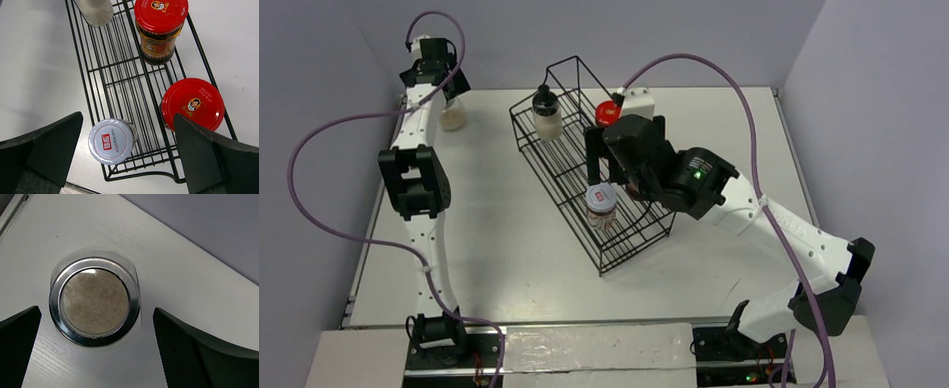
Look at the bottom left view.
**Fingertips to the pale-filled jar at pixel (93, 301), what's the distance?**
Approx. 0.7 cm.

